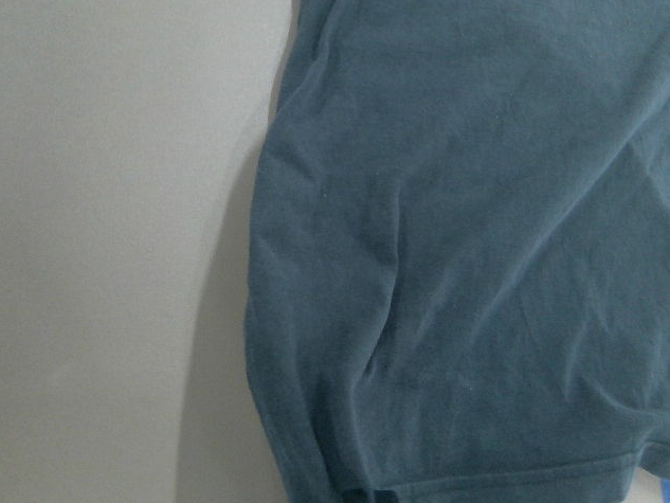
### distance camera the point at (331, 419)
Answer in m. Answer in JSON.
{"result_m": 0.213}

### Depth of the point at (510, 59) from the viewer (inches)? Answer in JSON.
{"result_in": 12.8}

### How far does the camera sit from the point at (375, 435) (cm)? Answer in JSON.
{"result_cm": 23.3}

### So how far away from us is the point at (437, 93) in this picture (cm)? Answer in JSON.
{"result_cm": 29.6}

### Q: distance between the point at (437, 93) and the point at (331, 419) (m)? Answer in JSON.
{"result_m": 0.197}

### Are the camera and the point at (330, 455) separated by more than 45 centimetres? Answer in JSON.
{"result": false}

